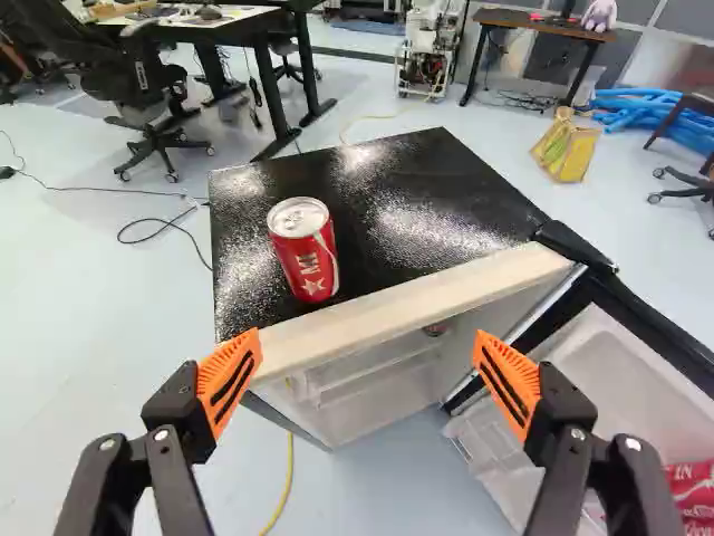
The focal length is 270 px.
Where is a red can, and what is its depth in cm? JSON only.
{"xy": [305, 250], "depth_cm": 25.5}
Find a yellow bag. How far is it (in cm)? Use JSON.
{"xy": [568, 145], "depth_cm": 170.4}
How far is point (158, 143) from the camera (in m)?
1.830
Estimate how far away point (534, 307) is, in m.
0.433
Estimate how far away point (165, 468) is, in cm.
9.2
